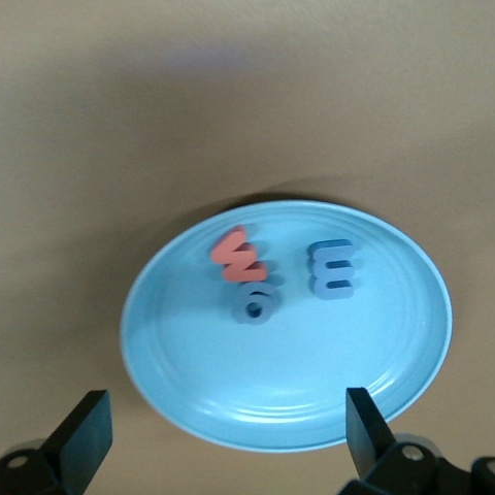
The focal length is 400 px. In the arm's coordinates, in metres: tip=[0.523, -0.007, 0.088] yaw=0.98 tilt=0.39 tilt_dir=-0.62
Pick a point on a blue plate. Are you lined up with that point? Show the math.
Blue plate: at (243, 386)
Spot straight below the gripper: (237, 284)
Offset right in the picture ≈ 0.002 m
Offset up in the picture ≈ -0.090 m
Picture right, in the arm's axes = (cos(yaw), sin(yaw)) = (cos(0.98), sin(0.98)) = (0.557, 0.830)
Picture up, in the arm's axes = (-sin(yaw), cos(yaw)) = (-0.830, 0.557)
Move = offset right * picture right + offset up * picture up = 0.002 * (0.557, 0.830) + (-0.090) * (-0.830, 0.557) = (0.076, -0.048) m
Target = tip + move = (0.523, -0.007) + (0.076, -0.048) = (0.599, -0.055) m
Distance to move = sqrt(0.076^2 + (-0.048)^2) = 0.090 m
Lined up (within 0.02 m)? 0.090 >= 0.02, so no
